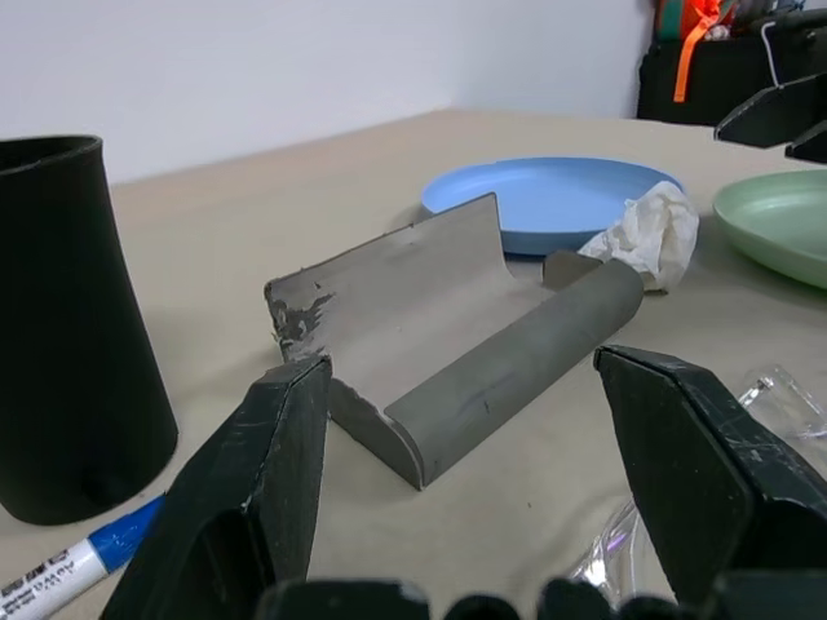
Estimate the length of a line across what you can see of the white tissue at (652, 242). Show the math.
Actual span ≈ 4.4 cm
Edges: (623, 215), (684, 273)
Span in the image = √((684 - 623)² + (273 - 215)²) = 84 px
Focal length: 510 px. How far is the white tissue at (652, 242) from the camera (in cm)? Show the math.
Depth = focal length × actual span / span in the image = 510 × 4.4 / 84 = 26.7 cm
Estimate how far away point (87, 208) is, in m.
0.152
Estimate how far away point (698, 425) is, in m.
0.069
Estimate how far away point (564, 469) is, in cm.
17.8
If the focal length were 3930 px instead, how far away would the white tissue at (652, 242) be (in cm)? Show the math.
Depth = focal length × actual span / span in the image = 3930 × 4.4 / 84 = 205.9 cm
